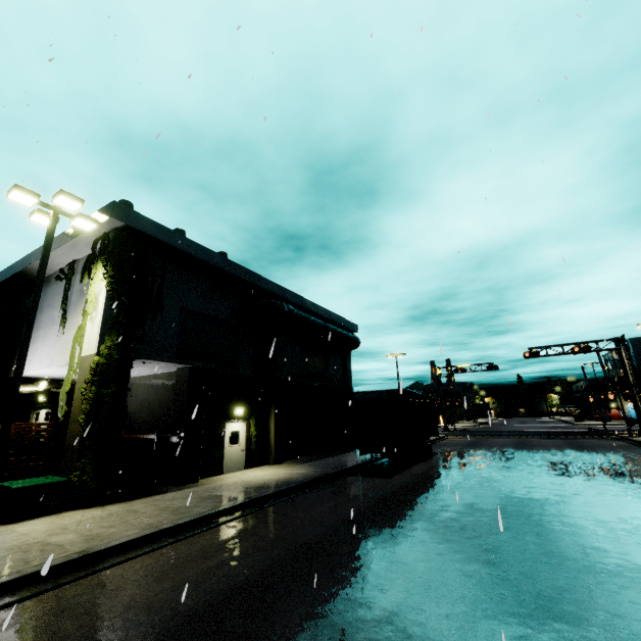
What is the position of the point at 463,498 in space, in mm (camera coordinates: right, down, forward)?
(4887, 6082, 11158)

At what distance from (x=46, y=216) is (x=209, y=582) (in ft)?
41.9

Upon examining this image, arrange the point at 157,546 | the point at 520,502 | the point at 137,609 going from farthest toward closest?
the point at 520,502
the point at 157,546
the point at 137,609

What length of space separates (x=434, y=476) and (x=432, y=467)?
2435 mm

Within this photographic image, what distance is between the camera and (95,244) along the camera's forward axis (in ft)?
43.7

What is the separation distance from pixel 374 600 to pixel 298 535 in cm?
342

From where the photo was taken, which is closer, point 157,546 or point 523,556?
point 523,556

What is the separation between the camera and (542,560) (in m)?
6.40

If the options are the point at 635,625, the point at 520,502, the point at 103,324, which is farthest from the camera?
the point at 103,324

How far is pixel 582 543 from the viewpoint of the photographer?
7159mm

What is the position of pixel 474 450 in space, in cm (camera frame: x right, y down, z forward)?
(1154, 979, 2458)

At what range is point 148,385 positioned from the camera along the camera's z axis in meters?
16.9

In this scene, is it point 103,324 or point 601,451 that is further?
point 601,451

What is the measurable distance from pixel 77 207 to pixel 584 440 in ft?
131

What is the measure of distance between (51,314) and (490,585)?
18974 mm

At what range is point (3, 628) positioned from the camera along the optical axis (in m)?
2.47

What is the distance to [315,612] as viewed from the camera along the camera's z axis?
4953mm

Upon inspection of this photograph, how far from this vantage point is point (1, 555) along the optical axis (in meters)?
6.83

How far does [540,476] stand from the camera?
47.5ft

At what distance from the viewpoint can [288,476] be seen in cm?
1495

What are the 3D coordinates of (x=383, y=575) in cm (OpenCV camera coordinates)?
(116, 471, 604)

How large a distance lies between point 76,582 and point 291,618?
14.4 feet

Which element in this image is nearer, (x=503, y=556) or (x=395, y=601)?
(x=395, y=601)
